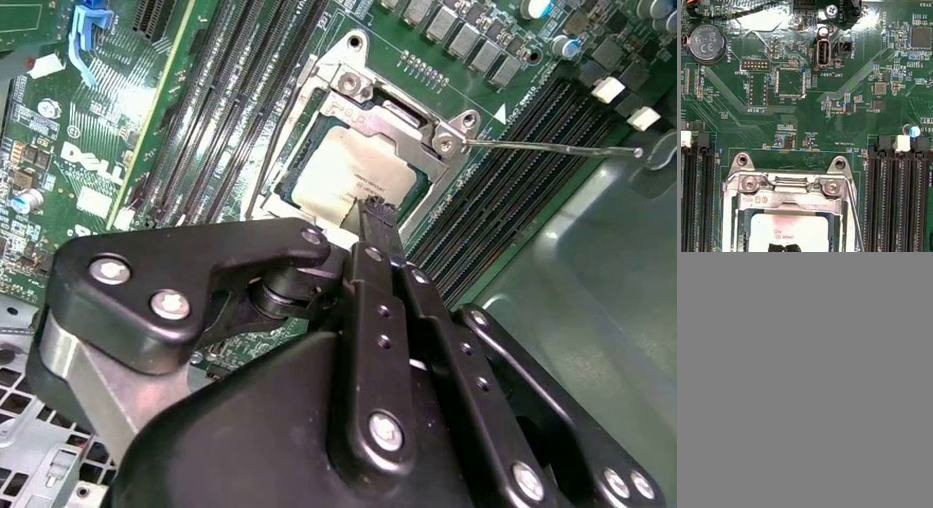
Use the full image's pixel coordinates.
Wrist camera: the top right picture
Operator: Estimate the distance from the camera to point 757,121.
Robot: Point 757,121 has a depth from the camera of 8 in.
Operator: How far off is the cpu cover at 787,185 from whoever took this picture?
Robot: From where the picture was taken, the cpu cover at 787,185 is about 7 in away.
Operator: Any idea how far the cpu cover at 787,185 is from point 820,152?
Robot: Between the cpu cover at 787,185 and point 820,152, the distance is 1 in.
Operator: From the camera, how far is point 758,155?
Robot: The estimated depth of point 758,155 from the camera is 8 in.
Operator: What's the camera depth reading for point 815,41?
Robot: By my estimate, point 815,41 is 8 in from the camera.
Operator: I'd like the distance from the camera to point 820,152.
Robot: The camera's distance to point 820,152 comes out to 8 in.
Operator: Camera distance of point 795,215?
Robot: In camera coordinates, point 795,215 has a depth of 7 in.
Operator: Tell me how far into the scene point 823,245 sits, measured from the camera.
Robot: The distance between the lens and point 823,245 is 7 in.
